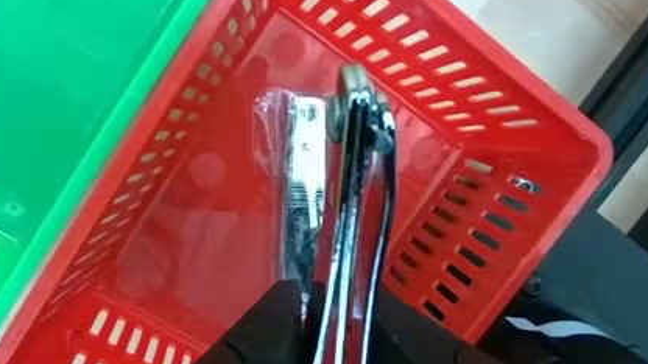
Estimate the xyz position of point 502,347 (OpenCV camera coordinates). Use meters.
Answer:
(0.056, 0.052, 0.161)

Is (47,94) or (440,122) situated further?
(440,122)

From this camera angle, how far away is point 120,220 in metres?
0.158

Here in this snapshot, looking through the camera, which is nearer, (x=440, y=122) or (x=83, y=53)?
(x=83, y=53)

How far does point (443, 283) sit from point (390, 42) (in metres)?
0.079

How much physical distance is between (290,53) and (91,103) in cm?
7.0

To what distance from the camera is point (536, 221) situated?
0.508 ft

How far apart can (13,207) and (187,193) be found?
61 mm

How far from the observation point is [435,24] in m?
0.134

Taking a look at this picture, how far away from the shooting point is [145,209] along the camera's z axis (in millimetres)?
177

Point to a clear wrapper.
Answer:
(326, 226)

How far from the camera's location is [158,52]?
118 mm

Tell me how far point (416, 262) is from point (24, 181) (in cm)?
14.2

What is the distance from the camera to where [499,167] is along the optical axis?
0.179 metres

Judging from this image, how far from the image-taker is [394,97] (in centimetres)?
18.8

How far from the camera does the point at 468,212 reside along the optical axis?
179 millimetres

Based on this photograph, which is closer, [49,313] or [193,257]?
[49,313]

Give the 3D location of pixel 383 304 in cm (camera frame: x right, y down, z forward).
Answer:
(1.1, 2.2, 9.2)
